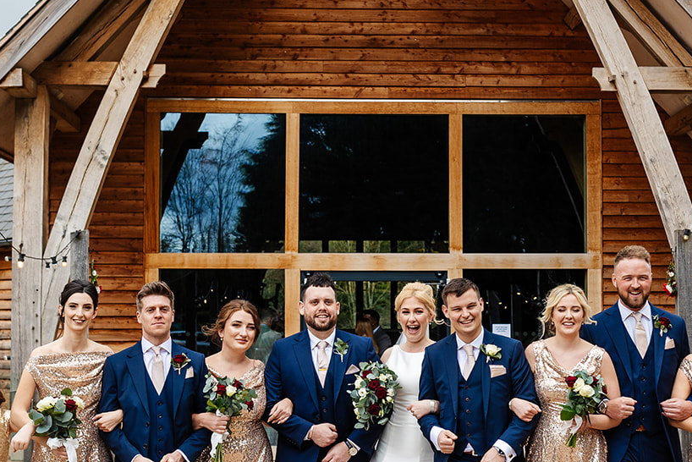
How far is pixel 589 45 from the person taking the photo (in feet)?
32.9

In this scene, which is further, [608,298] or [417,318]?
[608,298]

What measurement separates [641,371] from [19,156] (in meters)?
5.83

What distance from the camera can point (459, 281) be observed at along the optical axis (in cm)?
454

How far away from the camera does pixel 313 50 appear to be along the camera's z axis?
10079mm

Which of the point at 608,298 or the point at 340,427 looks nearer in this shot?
the point at 340,427

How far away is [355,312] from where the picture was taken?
32.9ft

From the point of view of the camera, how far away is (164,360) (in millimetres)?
4457

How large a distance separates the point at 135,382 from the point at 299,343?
770mm

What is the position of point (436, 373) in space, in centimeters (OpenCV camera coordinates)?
(42, 65, 437)

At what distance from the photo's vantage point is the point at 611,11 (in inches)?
326

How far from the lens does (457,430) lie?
431cm

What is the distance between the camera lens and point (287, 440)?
4509 millimetres

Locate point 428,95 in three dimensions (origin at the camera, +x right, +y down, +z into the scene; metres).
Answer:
(0.86, -1.40, 10.03)

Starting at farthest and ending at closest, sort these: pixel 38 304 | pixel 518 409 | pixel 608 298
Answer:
pixel 608 298 → pixel 38 304 → pixel 518 409

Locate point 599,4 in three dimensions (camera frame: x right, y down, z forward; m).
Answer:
(2.13, -1.90, 8.10)

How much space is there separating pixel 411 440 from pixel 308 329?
2.37 feet

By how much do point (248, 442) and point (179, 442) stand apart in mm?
325

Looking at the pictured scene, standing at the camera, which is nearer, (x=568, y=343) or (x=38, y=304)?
(x=568, y=343)

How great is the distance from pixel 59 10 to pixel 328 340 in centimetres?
459

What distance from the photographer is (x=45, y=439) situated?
436 centimetres

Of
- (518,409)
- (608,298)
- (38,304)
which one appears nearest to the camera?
(518,409)

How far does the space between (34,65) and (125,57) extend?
0.78 m
